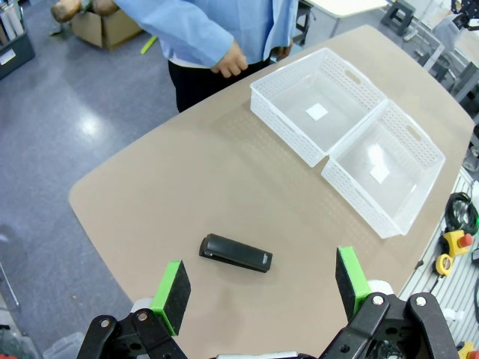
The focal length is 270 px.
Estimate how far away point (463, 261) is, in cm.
66.0
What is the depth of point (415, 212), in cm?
47.2
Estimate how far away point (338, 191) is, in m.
0.54
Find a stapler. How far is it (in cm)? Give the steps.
Position in the image: (236, 253)
Endpoints: (201, 243), (270, 262)
Span in the image = √((270 - 201)² + (262 - 243)²) = 72 px
Actual span ≈ 11.5 cm
Depth = focal length × actual span / span in the image = 270 × 11.5 / 72 = 43.1 cm
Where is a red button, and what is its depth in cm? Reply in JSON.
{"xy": [455, 241], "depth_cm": 62.4}
